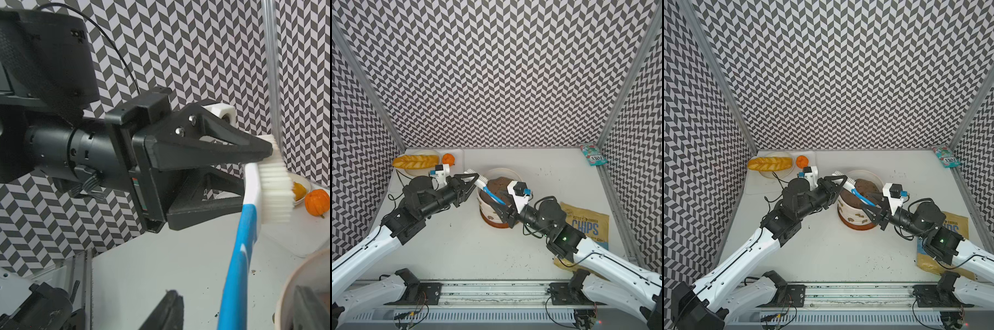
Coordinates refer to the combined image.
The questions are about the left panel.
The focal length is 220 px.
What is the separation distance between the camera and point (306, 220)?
0.513 m

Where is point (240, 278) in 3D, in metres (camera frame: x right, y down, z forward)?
(0.029, 0.041, 0.080)

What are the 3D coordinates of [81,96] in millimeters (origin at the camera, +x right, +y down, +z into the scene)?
(-63, -51, 198)

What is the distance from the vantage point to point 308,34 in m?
0.542

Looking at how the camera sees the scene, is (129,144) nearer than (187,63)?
Yes

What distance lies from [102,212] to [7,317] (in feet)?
1.124

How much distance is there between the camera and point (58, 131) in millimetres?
201

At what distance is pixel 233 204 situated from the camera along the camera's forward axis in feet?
0.473

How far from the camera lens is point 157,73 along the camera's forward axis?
637 mm

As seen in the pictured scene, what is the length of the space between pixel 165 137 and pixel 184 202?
4.9 centimetres

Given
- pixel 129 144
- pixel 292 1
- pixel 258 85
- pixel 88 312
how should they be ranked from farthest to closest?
1. pixel 258 85
2. pixel 292 1
3. pixel 88 312
4. pixel 129 144

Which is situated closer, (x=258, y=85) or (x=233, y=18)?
(x=233, y=18)

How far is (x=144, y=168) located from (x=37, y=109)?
0.099 m

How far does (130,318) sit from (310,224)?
18.09 inches

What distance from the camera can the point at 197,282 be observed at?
463 millimetres

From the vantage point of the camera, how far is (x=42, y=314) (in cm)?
36.7

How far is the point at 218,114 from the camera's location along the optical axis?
212 millimetres

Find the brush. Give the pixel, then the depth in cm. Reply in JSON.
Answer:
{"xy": [239, 270], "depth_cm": 8.2}
